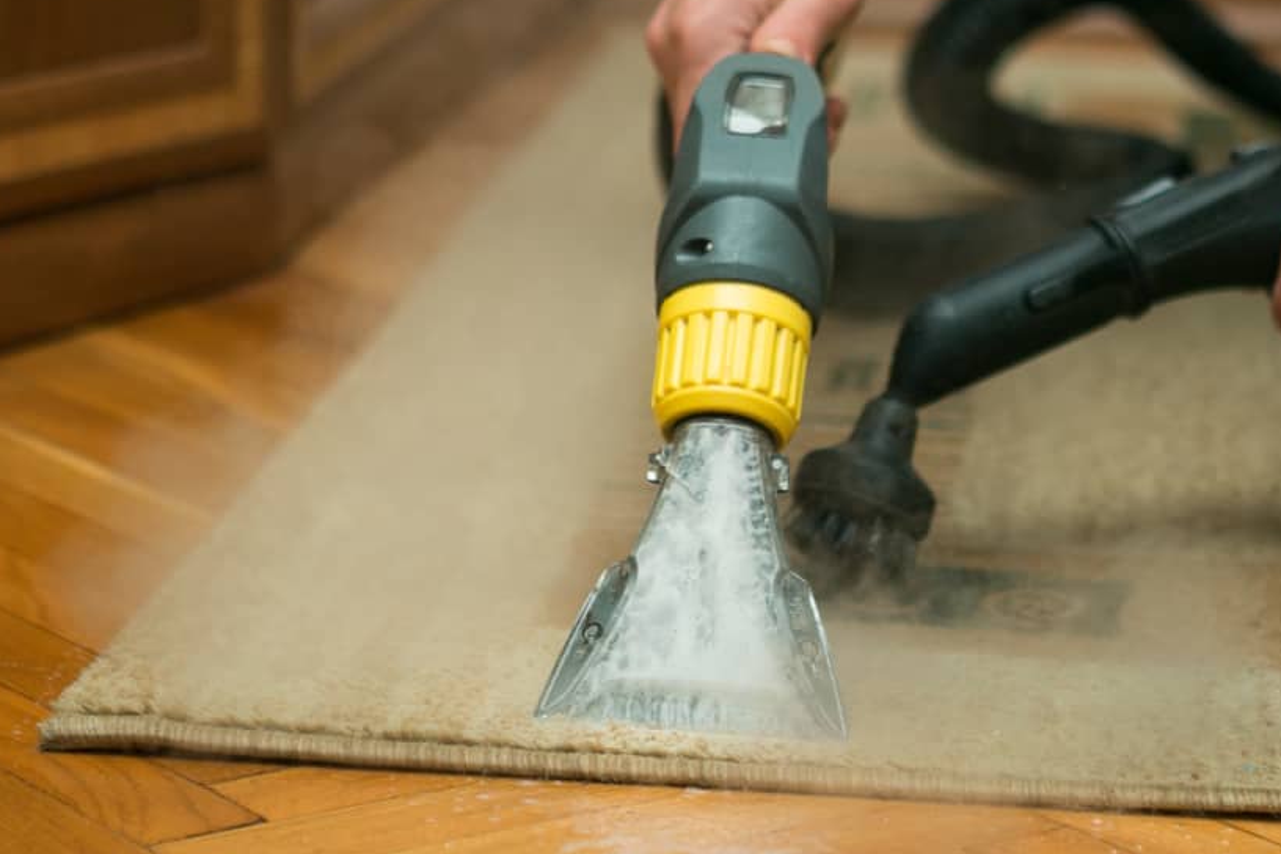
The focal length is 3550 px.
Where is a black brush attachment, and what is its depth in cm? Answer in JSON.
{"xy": [864, 503], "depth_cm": 116.7}
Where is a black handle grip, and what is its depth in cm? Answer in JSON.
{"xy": [1209, 258], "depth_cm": 121.9}
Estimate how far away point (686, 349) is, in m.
1.10
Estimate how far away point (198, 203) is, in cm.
159.0
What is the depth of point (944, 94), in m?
1.69
